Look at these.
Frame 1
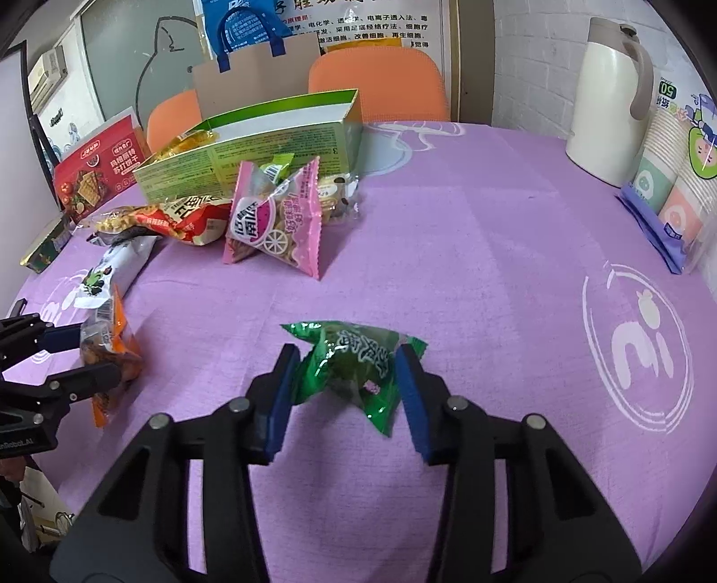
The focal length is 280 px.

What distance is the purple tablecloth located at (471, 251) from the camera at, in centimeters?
18.1
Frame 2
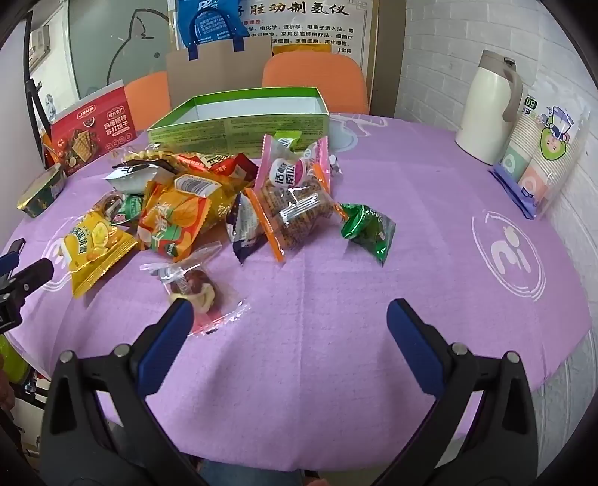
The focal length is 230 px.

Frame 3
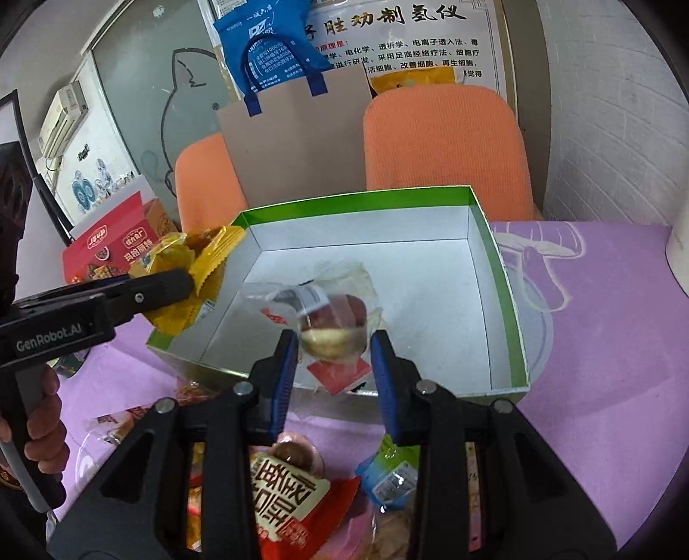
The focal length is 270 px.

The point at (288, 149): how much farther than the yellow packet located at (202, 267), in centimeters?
49.1
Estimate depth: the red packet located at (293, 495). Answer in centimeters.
10.7
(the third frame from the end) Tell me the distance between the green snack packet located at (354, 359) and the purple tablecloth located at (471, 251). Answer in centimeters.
12.6
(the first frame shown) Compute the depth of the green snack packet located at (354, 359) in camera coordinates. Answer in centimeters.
10.5
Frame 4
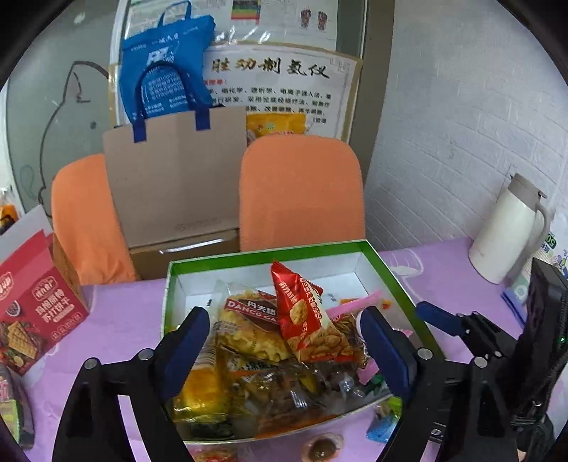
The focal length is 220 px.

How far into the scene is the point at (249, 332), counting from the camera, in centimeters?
18.3
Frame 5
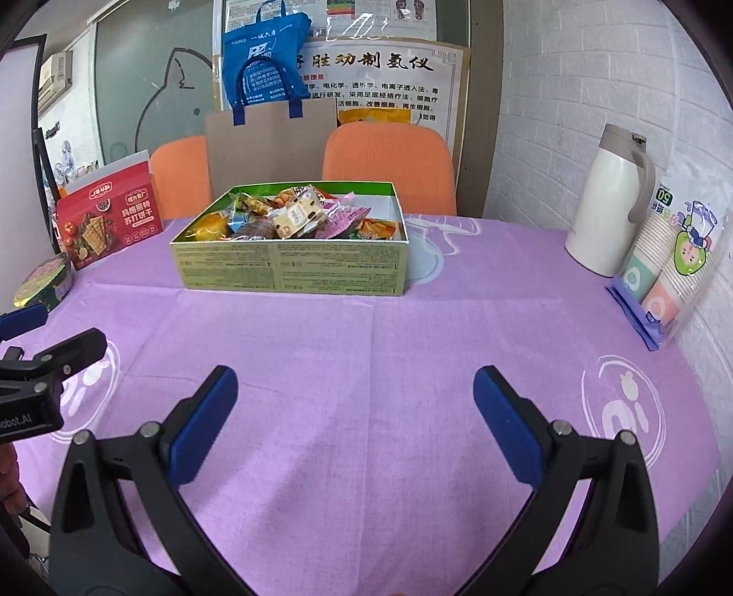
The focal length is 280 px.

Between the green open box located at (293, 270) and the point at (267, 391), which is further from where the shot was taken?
green open box located at (293, 270)
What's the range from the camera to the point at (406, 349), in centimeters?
25.3
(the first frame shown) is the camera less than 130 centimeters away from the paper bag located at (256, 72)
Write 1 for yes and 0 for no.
1
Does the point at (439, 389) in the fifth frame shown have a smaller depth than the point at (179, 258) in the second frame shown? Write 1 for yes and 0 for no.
0
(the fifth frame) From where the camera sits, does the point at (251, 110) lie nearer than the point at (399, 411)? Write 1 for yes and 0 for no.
0
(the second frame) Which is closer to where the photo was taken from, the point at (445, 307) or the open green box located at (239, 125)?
point at (445, 307)
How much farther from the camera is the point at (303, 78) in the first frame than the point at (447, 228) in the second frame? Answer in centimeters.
41.7
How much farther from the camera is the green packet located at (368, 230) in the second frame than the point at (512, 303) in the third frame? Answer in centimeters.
6.2
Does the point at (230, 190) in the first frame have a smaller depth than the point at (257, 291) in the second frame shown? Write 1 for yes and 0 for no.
0
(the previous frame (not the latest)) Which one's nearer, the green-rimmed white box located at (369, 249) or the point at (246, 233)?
green-rimmed white box located at (369, 249)
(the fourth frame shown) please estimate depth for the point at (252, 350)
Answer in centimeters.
17.3
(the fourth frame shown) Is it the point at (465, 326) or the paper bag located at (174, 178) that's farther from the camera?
paper bag located at (174, 178)
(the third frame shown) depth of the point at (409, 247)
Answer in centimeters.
29.0
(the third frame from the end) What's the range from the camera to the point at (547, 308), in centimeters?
18.1
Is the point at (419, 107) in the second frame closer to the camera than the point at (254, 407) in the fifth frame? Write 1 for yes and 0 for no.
0
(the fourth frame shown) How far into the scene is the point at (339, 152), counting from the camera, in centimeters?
55.3
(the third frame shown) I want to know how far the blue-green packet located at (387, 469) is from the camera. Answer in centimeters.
10.6
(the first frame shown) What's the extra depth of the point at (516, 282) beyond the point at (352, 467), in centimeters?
5.6
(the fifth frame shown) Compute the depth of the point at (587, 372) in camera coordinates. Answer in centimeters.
21.1
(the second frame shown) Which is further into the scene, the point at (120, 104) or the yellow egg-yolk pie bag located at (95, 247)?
point at (120, 104)
